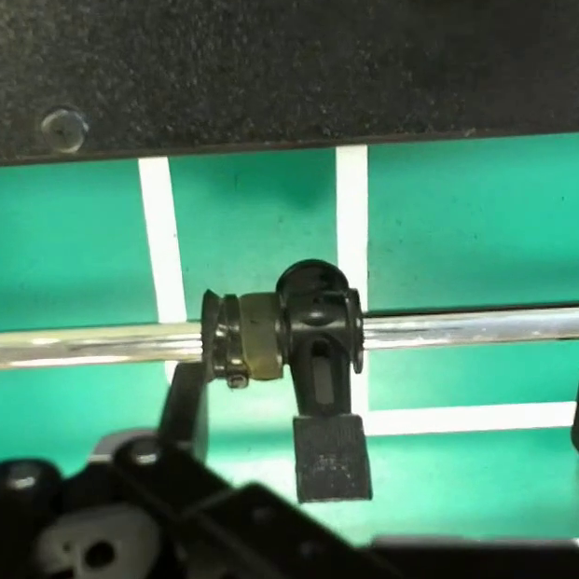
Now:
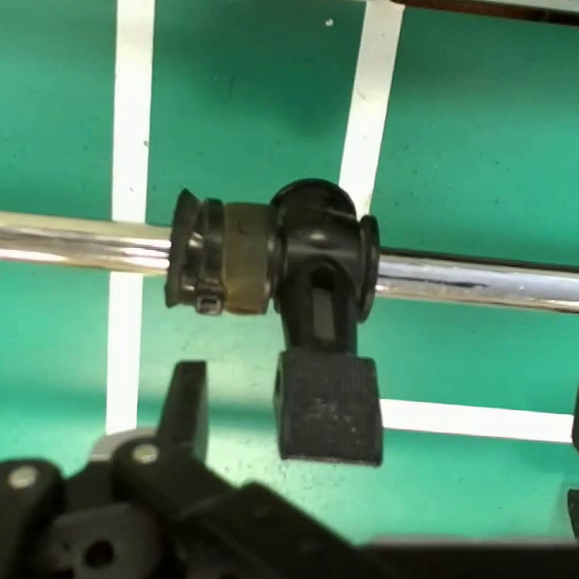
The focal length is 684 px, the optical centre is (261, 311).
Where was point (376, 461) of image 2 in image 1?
[368, 497]
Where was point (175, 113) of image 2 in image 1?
[194, 208]
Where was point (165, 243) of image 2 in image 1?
[197, 336]
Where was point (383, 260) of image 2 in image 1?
[370, 323]
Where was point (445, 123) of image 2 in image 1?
[418, 180]
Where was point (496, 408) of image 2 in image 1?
[506, 405]
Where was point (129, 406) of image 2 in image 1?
hidden
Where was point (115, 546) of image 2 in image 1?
on the gripper
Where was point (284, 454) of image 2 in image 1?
[301, 499]
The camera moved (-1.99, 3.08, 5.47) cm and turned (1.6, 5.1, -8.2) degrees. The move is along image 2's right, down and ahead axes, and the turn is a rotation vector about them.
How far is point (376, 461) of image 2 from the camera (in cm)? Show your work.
In image 1: (368, 497)
Lens distortion: small
Without the rotation = (368, 497) rotated by (-1.6, -5.1, 8.2) degrees = (278, 525)
Parallax in x = 278 - 376 = -98 px
Pixels from centre = 278 - 261 = 17 px
Depth = (focal length * move right - pixels from centre * move ahead) / parallax = (684 * (-1.99) - 17 * 5.47) / (-98) = (-1361.16 - 92.99) / (-98) = -1454.15 / (-98) = 14.8 cm
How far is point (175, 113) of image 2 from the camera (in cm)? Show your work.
In image 1: (194, 208)
Lens distortion: small
Without the rotation = (194, 208) rotated by (-1.6, -5.1, 8.2) degrees = (147, 213)
Parallax in y = 213 - 113 = 100 px
Pixels from centre = 213 - 311 = -98 px
Depth = (focal length * move down - pixels from centre * move ahead) / parallax = (684 * 3.08 - (-98) * 5.47) / 100 = (2106.72 - (-536.06)) / 100 = 2642.78 / 100 = 26.4 cm
